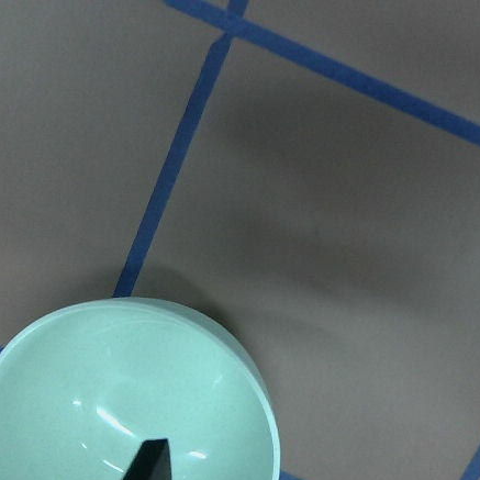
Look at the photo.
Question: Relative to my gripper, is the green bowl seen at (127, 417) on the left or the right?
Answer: Left.

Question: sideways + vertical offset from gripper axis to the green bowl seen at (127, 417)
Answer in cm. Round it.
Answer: Left by 10 cm and down by 5 cm.

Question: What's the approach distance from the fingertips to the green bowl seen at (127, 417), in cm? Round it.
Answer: 13 cm.

